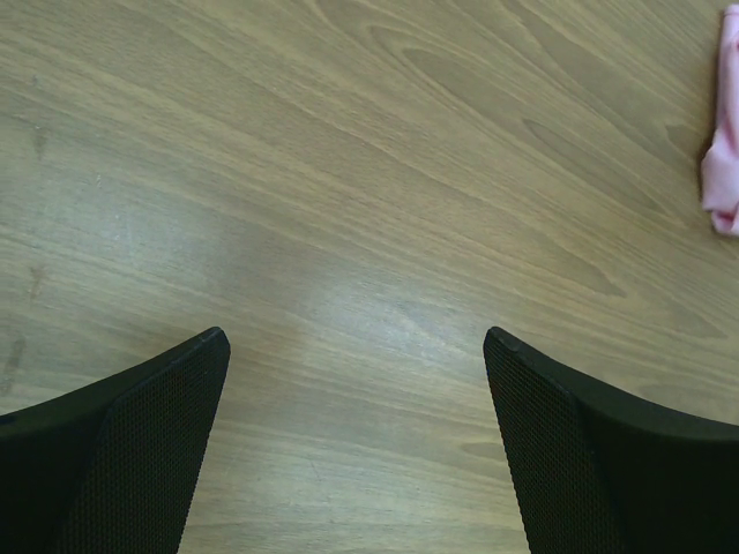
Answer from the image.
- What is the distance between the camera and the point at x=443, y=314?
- 27cm.
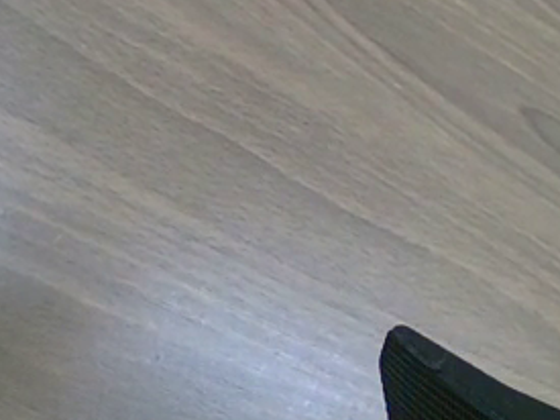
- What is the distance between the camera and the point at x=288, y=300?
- 26cm.
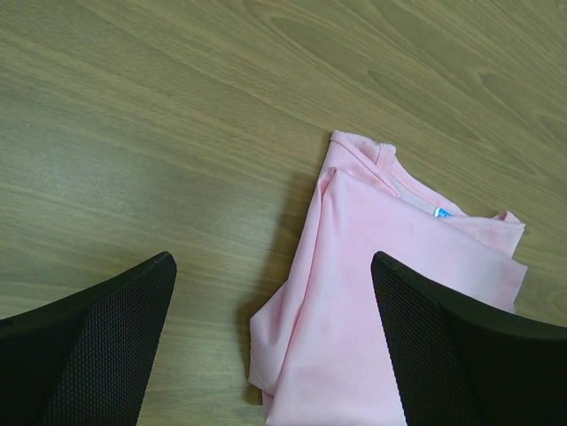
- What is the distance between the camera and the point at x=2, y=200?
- 18cm.
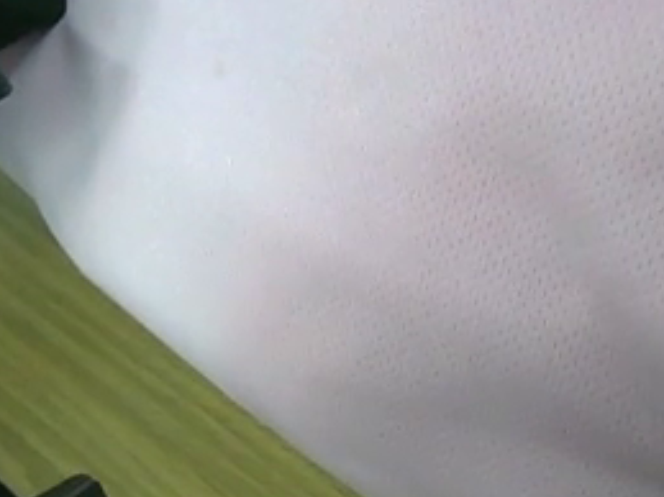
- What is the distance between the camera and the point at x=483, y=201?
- 16cm.
